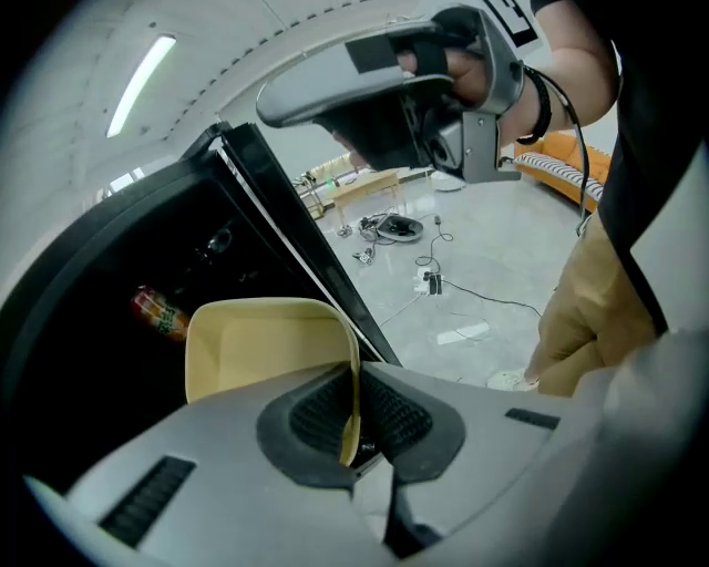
The distance from the camera to the surface at (500, 286) is 93.6 cm.
The range from the camera to the surface at (435, 325) is 97.5 cm.
The camera is separated from the surface at (424, 219) by 172.1 cm.
